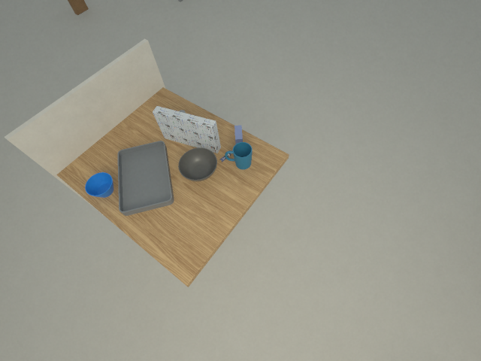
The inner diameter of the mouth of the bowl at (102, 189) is 9 centimetres.
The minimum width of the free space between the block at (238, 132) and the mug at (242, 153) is 5 centimetres.
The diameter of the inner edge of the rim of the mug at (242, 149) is 7 centimetres.
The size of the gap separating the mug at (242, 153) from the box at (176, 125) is 6 centimetres.
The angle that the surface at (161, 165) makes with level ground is 0 degrees.
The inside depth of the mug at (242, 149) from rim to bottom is 8 centimetres.
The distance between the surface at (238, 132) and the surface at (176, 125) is 24 centimetres.
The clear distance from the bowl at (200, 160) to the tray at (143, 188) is 5 centimetres.
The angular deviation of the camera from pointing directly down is 30 degrees.
